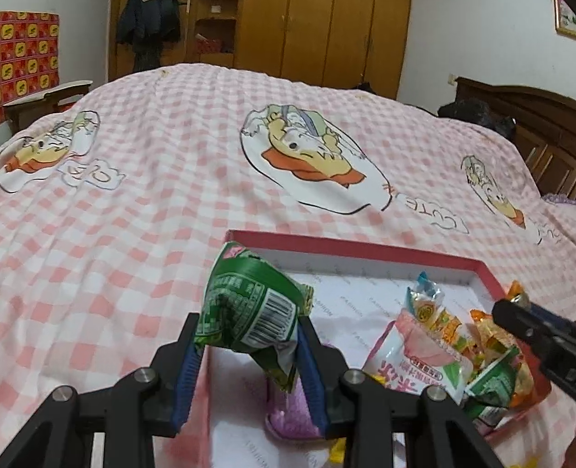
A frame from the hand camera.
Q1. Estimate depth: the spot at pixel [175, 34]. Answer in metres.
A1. Roughly 2.162 metres

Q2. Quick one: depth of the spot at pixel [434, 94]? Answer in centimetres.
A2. Roughly 195.2 centimetres

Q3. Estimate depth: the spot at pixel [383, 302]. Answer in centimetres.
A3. Roughly 23.1 centimetres

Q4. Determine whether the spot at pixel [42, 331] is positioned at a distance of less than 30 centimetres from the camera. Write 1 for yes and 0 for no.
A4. 1

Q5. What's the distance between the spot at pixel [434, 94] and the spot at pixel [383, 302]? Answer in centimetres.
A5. Roughly 243.7 centimetres

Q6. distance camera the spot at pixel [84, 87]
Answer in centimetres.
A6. Roughly 136.5 centimetres

